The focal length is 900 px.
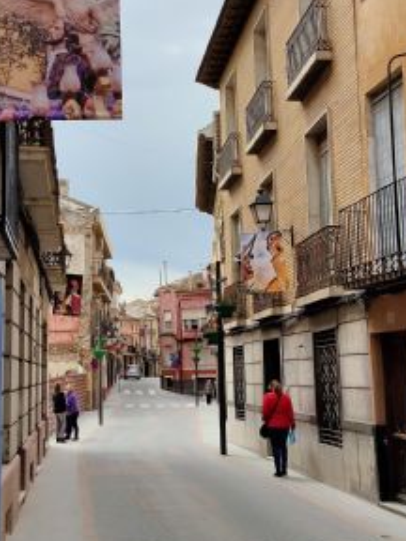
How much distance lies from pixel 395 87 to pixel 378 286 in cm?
279

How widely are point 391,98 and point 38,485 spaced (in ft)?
28.5

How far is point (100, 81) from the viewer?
18.6 feet

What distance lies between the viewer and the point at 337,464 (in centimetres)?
1488

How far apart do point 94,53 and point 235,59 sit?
19.4 metres

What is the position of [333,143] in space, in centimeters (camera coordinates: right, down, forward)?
(216, -210, 1479)

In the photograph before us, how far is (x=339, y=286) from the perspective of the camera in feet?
44.9

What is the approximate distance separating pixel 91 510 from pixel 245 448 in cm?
1067

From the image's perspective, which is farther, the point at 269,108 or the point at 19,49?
the point at 269,108

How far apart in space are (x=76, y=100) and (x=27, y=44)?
48 centimetres

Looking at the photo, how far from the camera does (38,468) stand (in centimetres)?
1795

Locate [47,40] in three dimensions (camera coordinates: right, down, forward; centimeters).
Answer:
(-99, -147, 564)

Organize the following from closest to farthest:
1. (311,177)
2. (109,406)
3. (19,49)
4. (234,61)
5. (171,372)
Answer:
(19,49) → (311,177) → (234,61) → (109,406) → (171,372)

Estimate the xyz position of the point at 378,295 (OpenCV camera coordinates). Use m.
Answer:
(2.46, 0.34, 12.70)

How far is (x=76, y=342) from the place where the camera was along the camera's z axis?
4645 cm

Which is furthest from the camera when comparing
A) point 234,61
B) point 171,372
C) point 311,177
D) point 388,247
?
point 171,372

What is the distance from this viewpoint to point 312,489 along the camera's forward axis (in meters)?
14.8

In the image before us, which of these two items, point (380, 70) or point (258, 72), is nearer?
point (380, 70)

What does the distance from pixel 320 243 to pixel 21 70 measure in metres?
9.95

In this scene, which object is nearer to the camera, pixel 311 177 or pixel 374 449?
pixel 374 449

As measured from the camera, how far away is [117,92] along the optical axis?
223 inches

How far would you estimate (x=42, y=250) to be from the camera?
17.6 metres

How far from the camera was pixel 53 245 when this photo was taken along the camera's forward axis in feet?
58.8
